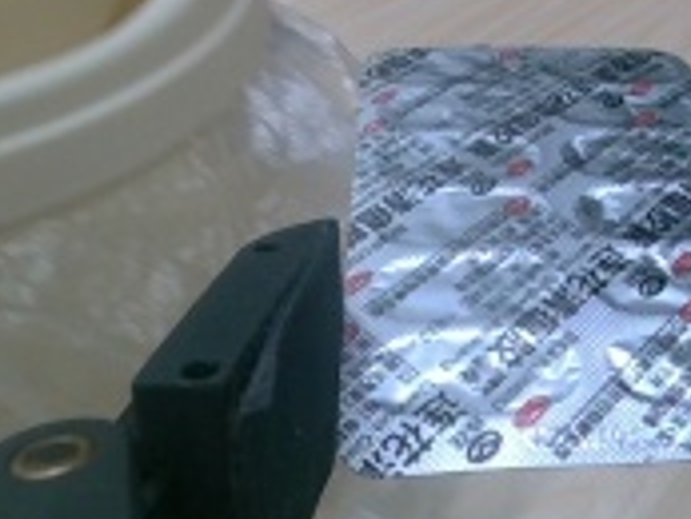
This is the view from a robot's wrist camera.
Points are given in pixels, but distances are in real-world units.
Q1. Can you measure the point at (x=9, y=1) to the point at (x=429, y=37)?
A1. 25.9 cm

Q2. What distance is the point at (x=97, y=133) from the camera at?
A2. 16.0 cm

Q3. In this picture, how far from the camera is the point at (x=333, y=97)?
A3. 19.7 cm

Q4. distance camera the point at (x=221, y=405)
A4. 7.1 cm

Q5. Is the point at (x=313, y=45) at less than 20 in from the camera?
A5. yes

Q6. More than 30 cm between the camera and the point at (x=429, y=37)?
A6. yes

